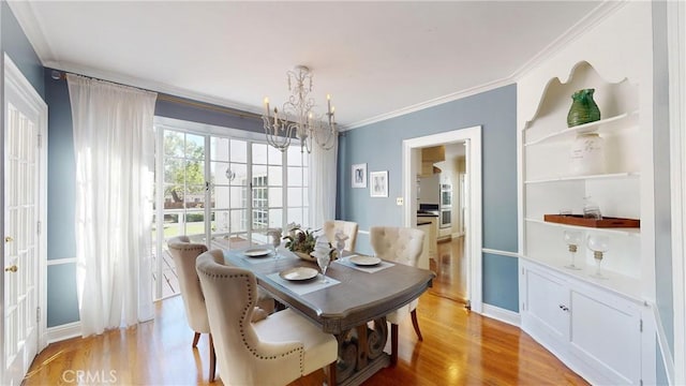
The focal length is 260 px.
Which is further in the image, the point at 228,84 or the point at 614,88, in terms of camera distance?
the point at 228,84

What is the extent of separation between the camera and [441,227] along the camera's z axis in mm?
7121

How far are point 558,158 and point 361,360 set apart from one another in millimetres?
2437

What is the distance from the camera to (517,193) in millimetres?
2641

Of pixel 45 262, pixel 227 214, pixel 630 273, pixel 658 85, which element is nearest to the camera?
pixel 658 85

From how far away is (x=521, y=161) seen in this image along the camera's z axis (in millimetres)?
2541

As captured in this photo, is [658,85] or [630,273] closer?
[658,85]

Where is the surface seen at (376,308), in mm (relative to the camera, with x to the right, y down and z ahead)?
(184, 626, 1433)

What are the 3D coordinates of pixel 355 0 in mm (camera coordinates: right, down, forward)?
(74, -1152, 1578)

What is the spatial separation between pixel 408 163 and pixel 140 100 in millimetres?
3190

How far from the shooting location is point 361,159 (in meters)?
4.39

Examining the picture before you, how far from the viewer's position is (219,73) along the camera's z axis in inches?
101

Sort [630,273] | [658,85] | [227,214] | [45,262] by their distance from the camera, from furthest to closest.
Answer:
1. [227,214]
2. [45,262]
3. [630,273]
4. [658,85]

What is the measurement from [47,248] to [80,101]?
53.3 inches

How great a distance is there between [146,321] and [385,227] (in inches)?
103

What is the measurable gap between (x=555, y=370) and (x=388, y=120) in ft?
10.6

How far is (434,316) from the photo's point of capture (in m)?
2.81

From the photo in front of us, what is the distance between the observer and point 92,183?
2463 millimetres

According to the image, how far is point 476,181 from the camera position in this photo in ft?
9.70

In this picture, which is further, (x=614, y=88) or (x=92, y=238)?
(x=92, y=238)

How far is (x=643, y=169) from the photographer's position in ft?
4.89

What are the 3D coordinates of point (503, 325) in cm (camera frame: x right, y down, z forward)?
(161, 133, 264)

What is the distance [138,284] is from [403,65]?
132 inches
